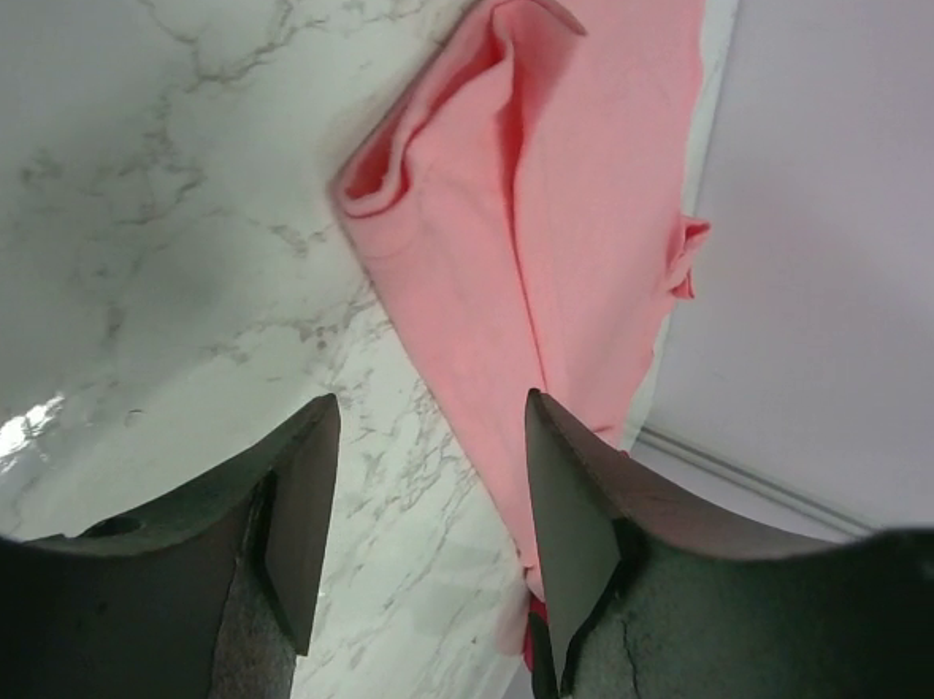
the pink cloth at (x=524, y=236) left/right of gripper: right
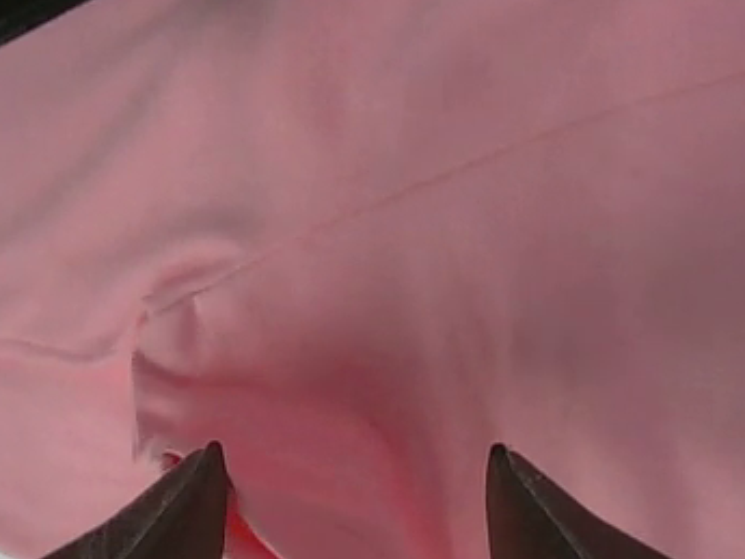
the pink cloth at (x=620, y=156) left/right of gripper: right
